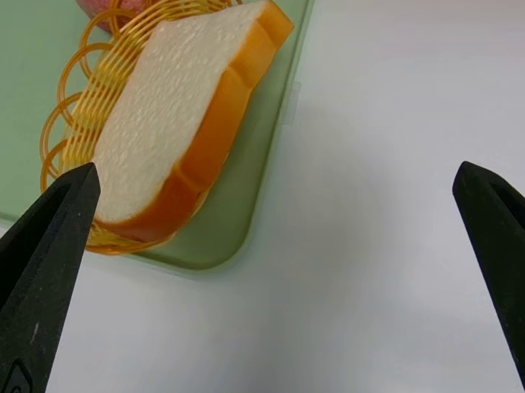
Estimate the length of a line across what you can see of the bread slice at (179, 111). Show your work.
Actual span ~ 13.0 cm
Edges: (118, 234), (233, 6)
Span in pixels = sqrt((233 - 118)**2 + (234 - 6)**2) = 255 px
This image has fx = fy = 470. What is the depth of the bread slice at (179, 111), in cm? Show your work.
Depth = focal length * actual span / span in pixels = 470 * 13.0 / 255 = 24.0 cm
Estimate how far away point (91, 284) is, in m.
0.309
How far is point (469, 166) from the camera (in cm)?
11.3
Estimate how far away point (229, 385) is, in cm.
27.1
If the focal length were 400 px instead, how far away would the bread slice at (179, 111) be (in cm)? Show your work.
Depth = focal length * actual span / span in pixels = 400 * 13.0 / 255 = 20.4 cm
